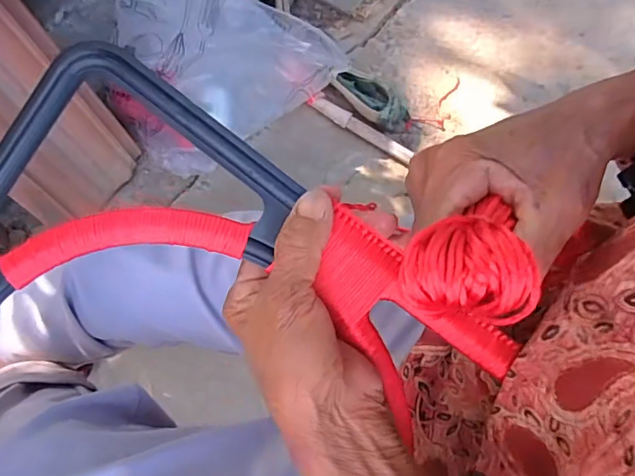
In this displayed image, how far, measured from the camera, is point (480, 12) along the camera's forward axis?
1090mm

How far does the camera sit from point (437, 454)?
11.44 inches

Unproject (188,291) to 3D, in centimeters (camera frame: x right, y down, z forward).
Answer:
(-10.0, 4.1, 36.6)

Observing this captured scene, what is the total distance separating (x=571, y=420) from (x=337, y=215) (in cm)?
14.5

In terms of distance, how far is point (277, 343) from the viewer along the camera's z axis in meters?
0.216

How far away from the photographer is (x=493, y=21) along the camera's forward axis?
1.087 meters

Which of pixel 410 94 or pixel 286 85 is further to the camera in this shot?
pixel 410 94

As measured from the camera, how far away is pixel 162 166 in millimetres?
812

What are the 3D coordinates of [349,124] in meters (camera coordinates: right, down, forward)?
(0.056, -0.207, 0.920)

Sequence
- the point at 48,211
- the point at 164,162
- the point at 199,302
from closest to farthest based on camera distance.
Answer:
the point at 199,302, the point at 48,211, the point at 164,162

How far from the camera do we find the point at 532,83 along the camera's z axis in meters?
1.031

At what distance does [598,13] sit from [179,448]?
1.223 m

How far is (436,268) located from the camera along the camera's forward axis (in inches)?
7.63

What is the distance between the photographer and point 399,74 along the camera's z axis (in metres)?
0.991

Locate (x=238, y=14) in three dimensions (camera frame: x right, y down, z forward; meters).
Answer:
(-0.127, -0.350, 0.787)

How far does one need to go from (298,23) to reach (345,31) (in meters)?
0.282

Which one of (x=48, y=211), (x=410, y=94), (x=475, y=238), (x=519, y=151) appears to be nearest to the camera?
(x=475, y=238)

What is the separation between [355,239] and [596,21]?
3.665ft

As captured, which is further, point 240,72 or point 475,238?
point 240,72

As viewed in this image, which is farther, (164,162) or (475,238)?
(164,162)

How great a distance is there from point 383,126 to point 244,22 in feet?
0.987

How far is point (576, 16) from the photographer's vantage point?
1.117 m

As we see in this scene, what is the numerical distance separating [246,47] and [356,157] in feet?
0.882
